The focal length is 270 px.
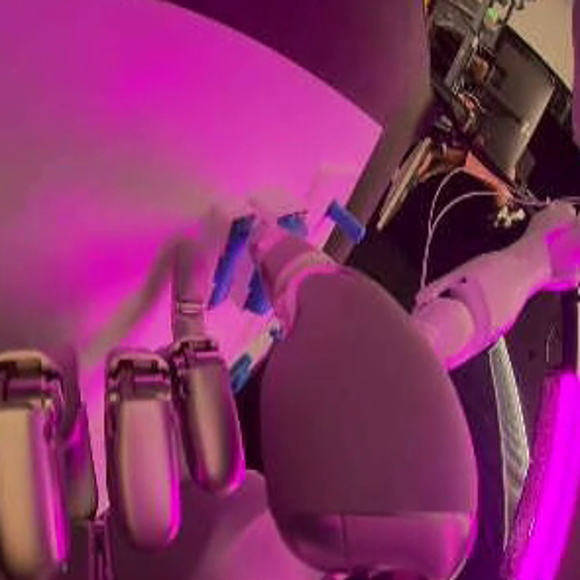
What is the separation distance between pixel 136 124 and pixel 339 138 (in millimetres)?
184

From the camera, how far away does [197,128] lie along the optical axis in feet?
0.300

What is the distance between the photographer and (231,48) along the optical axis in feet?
0.272

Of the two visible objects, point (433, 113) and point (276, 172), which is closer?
point (276, 172)

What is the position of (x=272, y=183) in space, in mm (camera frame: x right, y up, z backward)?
(-10, 54, -163)

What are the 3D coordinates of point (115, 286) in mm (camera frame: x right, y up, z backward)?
(-72, 3, -94)

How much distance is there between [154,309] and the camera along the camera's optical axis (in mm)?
127

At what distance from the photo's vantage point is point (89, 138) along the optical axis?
5.7 centimetres

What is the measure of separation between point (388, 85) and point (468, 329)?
0.281 meters

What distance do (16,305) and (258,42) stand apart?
0.119 m

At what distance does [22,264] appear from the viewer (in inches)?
2.06

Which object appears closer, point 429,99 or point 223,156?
point 223,156

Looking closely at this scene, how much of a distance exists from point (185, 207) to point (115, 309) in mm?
49

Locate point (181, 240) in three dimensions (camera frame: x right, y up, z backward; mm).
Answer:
(-51, 20, -119)

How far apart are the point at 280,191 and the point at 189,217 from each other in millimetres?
77

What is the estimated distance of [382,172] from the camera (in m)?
0.484

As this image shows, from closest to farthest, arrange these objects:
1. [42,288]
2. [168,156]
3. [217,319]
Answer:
[42,288], [168,156], [217,319]

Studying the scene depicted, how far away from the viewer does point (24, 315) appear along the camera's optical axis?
5.9 centimetres

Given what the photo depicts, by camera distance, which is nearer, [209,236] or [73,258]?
[73,258]

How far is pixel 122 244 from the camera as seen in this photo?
3.47 inches

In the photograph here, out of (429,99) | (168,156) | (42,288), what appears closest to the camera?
(42,288)

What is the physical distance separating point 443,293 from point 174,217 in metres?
0.406

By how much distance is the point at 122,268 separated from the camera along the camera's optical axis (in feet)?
0.307
